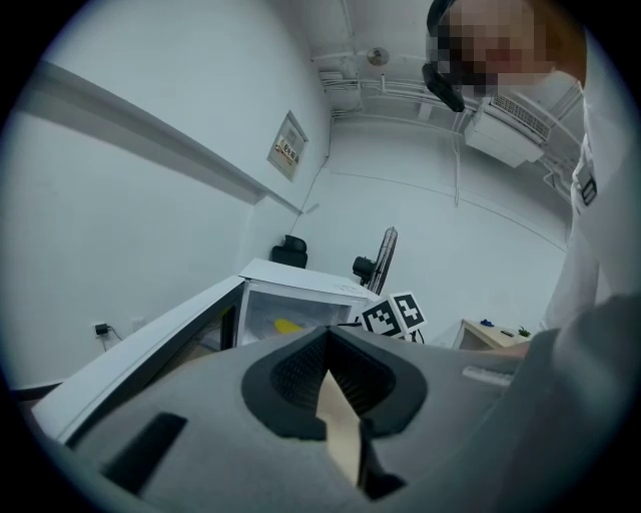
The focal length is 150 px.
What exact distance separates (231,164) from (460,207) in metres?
2.273

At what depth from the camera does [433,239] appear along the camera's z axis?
1474 mm

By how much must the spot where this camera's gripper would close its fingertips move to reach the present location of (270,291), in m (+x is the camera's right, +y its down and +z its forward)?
(-0.133, 0.035, 0.234)

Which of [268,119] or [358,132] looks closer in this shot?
[268,119]

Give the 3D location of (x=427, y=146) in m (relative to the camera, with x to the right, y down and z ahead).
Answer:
(1.340, -1.390, 1.484)

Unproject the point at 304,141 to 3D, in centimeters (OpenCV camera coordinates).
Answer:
(-20.6, -125.3, 145.3)

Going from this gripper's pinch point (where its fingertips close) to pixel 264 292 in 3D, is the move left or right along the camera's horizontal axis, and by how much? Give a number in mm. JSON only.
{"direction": "left", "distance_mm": 147}

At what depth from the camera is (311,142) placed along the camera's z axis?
1.523m

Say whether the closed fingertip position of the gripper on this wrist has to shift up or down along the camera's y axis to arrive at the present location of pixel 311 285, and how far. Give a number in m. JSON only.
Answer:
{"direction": "down", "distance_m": 0.035}

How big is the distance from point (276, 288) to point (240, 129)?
1.057 metres

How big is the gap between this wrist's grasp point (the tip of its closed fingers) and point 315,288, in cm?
29.7

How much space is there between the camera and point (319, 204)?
1.855m

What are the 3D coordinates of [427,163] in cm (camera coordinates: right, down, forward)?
(128.5, -112.2, 149.7)

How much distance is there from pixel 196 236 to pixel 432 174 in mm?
2421

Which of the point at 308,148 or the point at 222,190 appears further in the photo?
the point at 308,148

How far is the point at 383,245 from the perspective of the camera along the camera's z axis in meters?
1.190

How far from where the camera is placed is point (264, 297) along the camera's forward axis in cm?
59.8

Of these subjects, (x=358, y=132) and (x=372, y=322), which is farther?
(x=358, y=132)

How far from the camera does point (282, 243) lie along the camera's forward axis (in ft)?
5.447

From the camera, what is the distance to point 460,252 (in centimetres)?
137.7

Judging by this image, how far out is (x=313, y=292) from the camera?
378 mm

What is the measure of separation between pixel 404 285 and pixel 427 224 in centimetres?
72.8

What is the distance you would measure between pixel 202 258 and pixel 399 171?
85.57 inches

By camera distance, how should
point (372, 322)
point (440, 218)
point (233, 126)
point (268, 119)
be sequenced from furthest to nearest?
point (440, 218)
point (268, 119)
point (233, 126)
point (372, 322)

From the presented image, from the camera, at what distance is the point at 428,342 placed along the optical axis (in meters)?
1.429

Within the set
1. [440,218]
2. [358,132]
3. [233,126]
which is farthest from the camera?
[358,132]

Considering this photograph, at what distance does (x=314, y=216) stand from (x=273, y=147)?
0.938 meters
